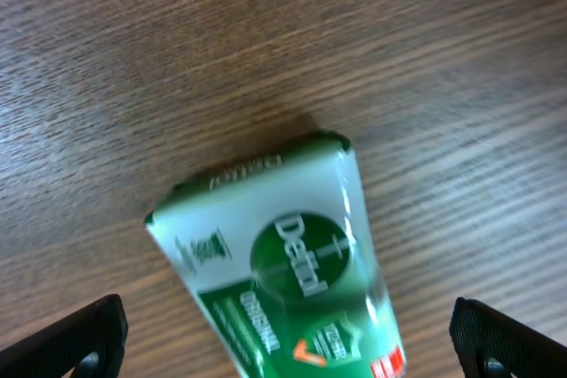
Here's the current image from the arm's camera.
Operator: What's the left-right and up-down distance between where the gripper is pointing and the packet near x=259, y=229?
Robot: Left 0.010 metres, up 0.024 metres.
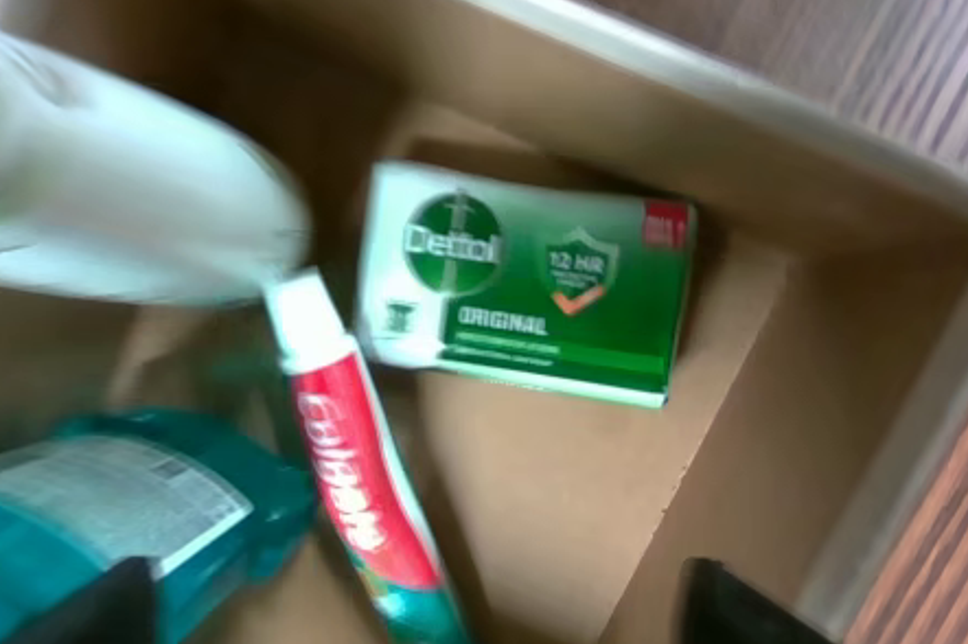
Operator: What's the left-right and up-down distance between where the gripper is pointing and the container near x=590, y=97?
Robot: Right 0.033 metres, up 0.054 metres.
